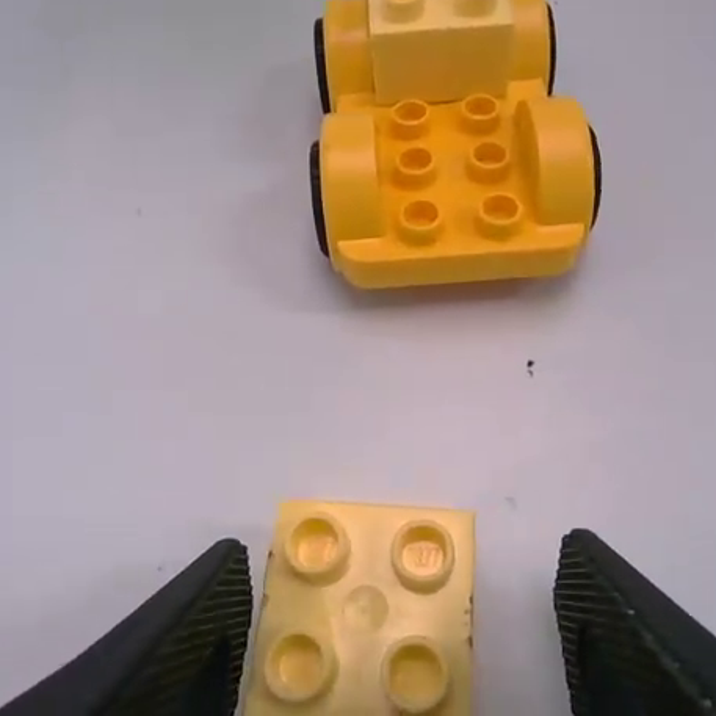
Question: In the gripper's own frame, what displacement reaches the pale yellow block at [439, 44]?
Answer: 0.8 cm to the right, 7.3 cm up and 8.0 cm forward

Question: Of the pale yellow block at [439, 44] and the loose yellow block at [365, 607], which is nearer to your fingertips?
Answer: loose yellow block

